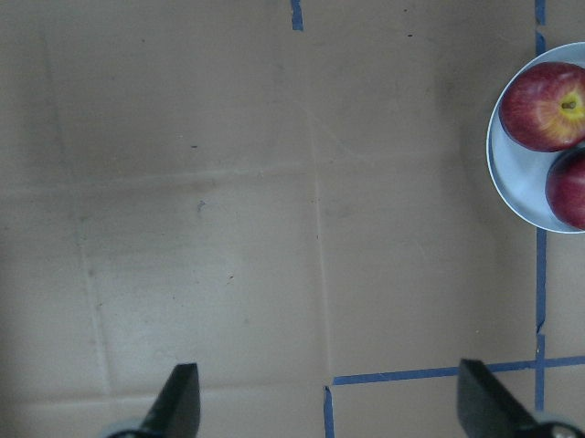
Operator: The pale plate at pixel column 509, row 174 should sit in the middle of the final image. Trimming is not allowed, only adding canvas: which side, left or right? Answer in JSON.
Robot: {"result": "right"}
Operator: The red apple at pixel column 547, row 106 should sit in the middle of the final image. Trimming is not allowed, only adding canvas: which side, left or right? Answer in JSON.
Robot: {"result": "right"}
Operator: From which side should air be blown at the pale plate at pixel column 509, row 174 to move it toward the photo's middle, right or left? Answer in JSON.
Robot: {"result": "right"}
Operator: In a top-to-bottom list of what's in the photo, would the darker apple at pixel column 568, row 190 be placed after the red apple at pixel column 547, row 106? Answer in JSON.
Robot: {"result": "yes"}
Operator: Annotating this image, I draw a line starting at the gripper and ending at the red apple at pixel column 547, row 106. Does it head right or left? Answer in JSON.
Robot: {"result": "right"}
